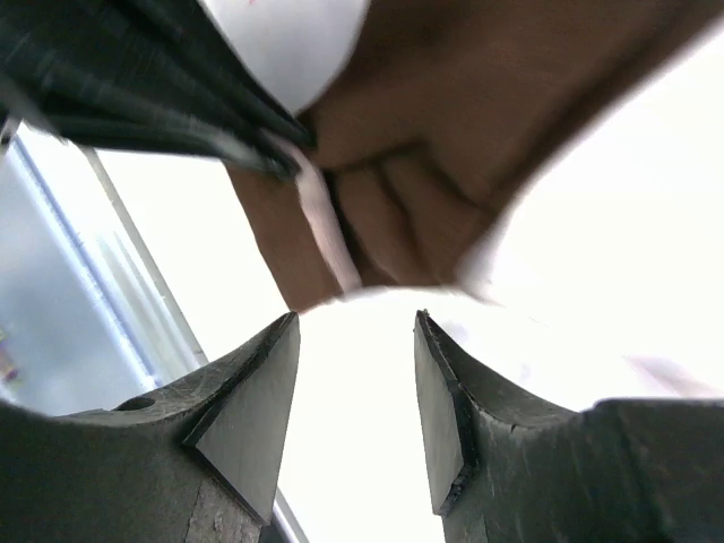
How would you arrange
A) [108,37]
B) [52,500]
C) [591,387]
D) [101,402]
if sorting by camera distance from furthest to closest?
[101,402]
[591,387]
[108,37]
[52,500]

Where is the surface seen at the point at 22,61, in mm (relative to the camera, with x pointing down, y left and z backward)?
(-41, 69, -86)

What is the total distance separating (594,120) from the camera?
0.419 ft

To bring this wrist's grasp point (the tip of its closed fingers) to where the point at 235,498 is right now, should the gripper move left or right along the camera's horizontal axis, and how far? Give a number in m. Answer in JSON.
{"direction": "left", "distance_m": 0.020}

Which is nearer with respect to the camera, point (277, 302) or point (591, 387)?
point (591, 387)

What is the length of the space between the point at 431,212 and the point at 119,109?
0.318ft

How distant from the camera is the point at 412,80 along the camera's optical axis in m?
0.142

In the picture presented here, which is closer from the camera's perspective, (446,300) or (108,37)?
(108,37)

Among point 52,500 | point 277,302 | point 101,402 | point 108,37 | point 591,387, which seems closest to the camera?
point 52,500

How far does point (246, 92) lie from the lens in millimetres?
138

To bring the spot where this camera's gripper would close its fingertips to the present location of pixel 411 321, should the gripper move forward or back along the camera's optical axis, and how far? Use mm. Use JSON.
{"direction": "forward", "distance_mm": 43}

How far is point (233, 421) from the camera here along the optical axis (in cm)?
8.1

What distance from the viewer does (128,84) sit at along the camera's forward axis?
0.351 ft

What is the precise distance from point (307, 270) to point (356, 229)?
2.6cm

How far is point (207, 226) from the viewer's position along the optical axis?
0.240 meters

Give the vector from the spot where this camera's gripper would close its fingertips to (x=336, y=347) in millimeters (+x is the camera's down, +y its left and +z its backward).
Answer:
(21, 12, -73)

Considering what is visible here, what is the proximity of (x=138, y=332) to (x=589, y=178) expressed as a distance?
1.022 feet

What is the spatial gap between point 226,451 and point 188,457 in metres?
0.017

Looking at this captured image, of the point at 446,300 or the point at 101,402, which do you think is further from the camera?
the point at 101,402

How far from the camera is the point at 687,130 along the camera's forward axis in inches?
4.64

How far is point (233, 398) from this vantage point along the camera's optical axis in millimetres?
82

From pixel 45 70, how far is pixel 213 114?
0.045 metres

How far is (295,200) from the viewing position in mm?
171

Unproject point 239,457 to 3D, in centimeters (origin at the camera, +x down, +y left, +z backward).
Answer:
(3.6, 2.5, -8.5)

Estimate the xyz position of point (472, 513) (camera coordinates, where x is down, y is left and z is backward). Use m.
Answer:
(0.038, -0.016, -0.069)

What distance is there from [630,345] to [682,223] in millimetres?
44

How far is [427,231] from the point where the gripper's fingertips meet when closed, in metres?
0.041
